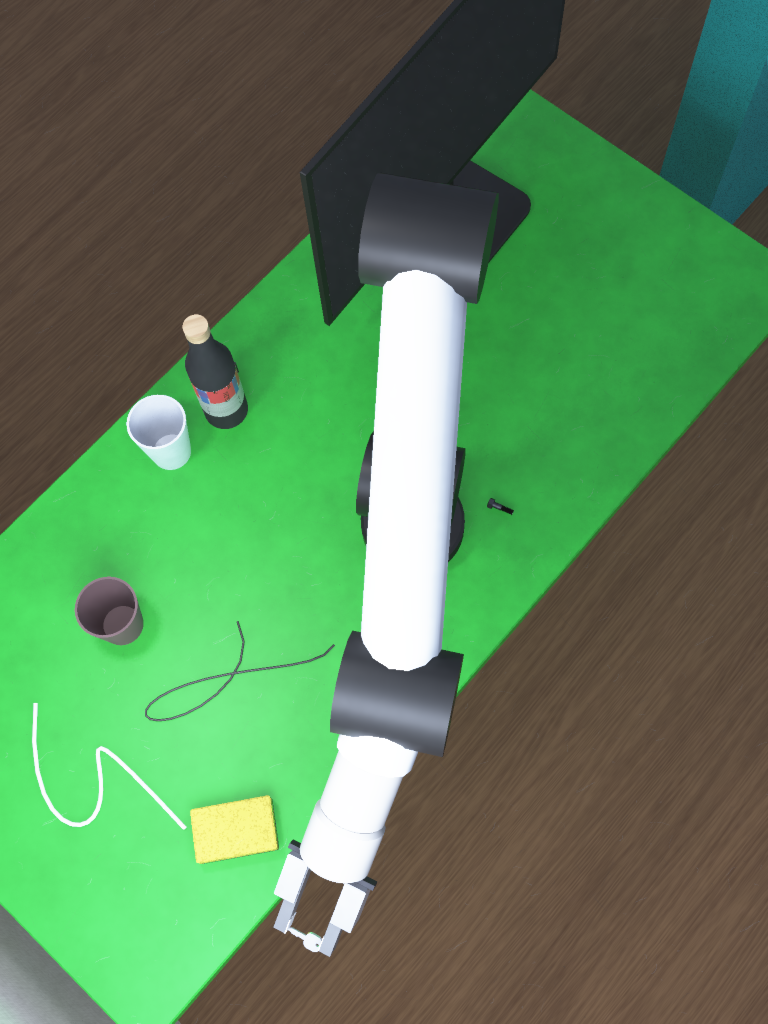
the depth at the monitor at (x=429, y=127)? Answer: 1.46 m
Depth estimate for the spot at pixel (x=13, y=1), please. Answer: 2.80 m
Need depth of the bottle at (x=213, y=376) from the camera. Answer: 1.49 m
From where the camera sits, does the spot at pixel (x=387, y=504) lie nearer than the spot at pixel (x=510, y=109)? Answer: Yes
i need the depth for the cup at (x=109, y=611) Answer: 1.54 m
